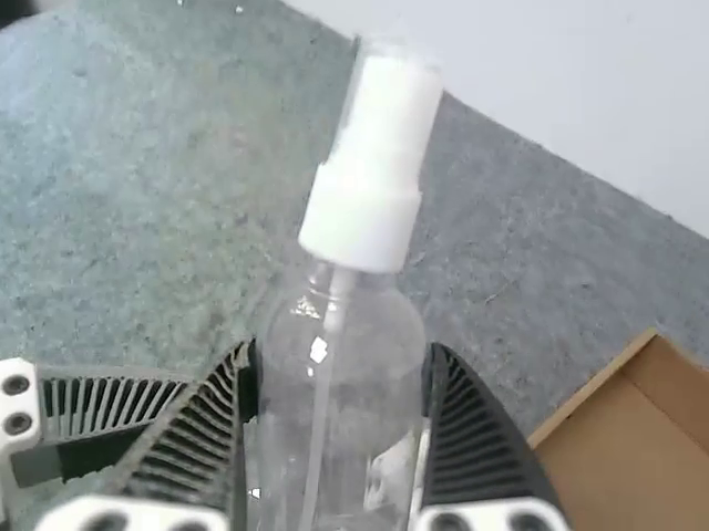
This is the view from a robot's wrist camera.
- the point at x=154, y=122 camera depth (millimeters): 495
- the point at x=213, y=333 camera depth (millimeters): 359
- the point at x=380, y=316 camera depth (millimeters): 115
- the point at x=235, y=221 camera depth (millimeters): 423
